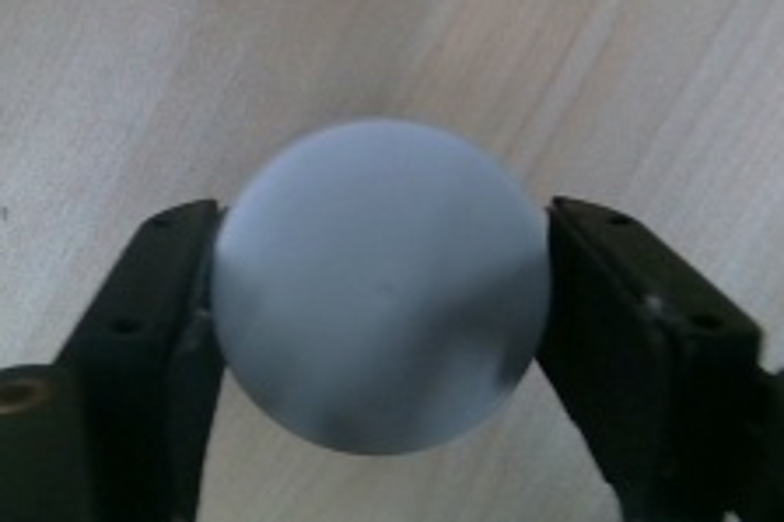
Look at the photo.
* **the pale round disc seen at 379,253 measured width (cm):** 4
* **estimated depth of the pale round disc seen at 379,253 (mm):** 86
